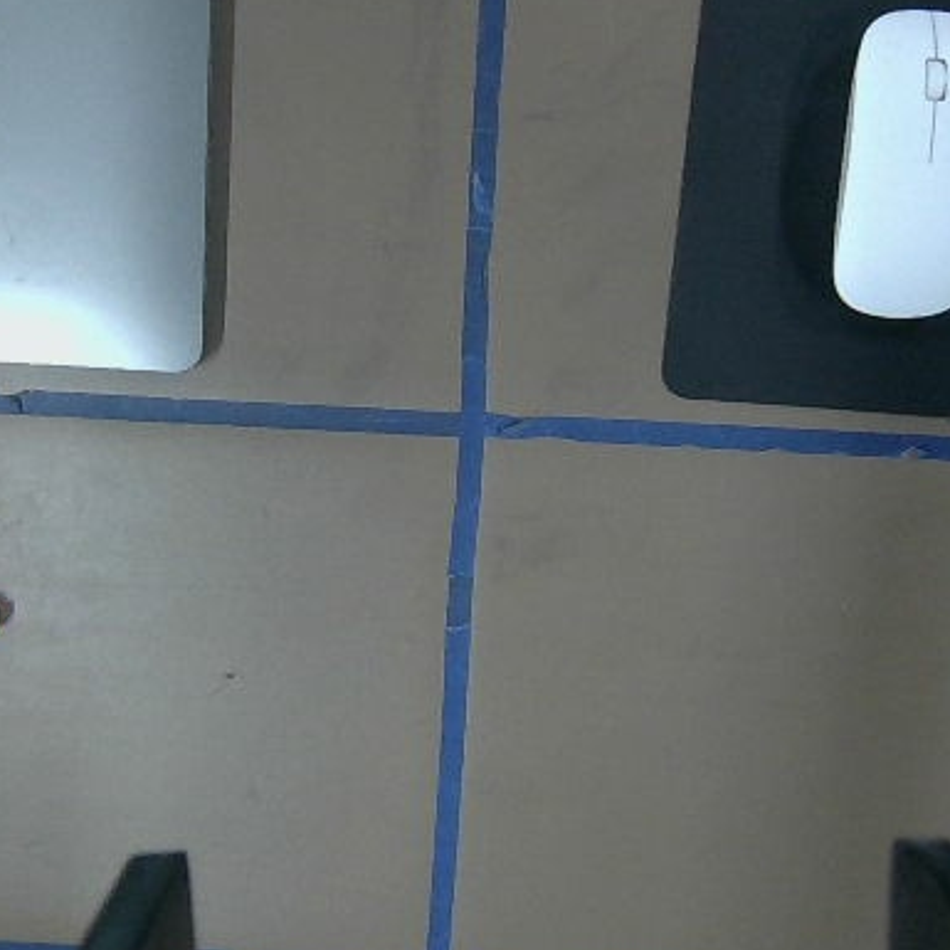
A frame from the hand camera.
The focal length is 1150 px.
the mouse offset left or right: 161 millimetres right
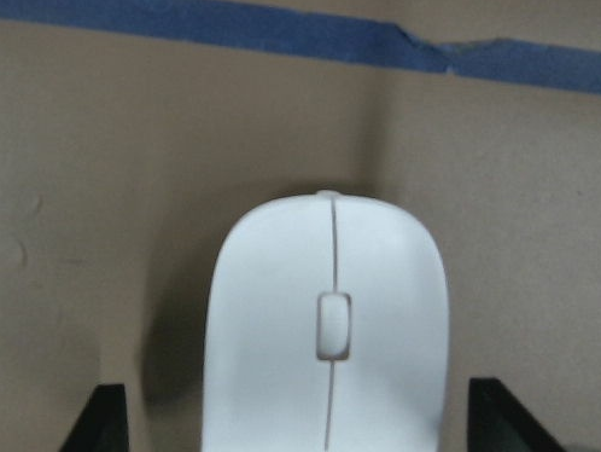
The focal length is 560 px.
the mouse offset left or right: 5 millimetres right
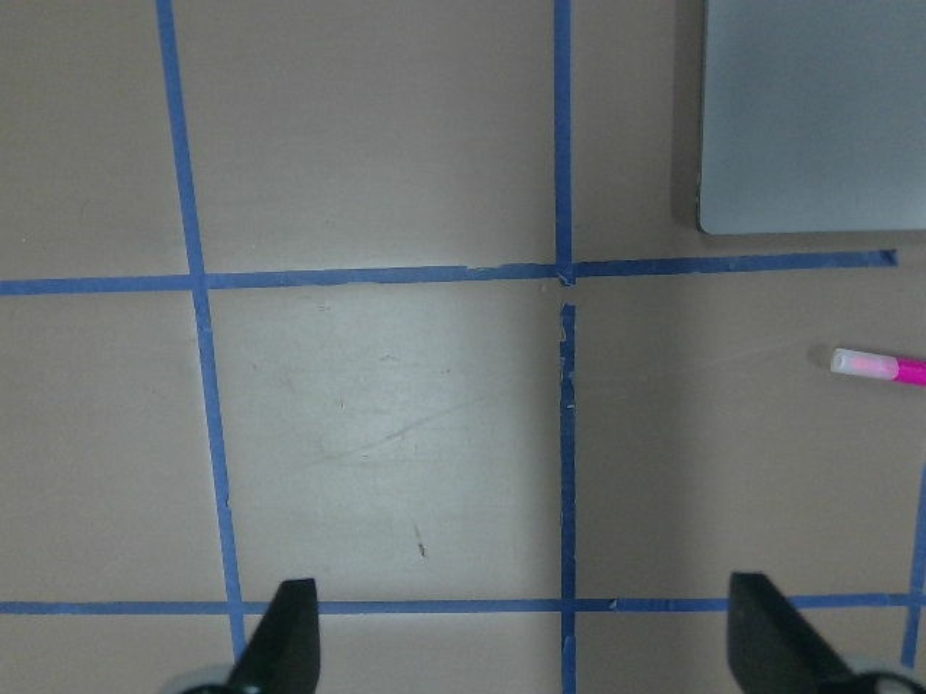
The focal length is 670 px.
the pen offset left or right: 229 millimetres right
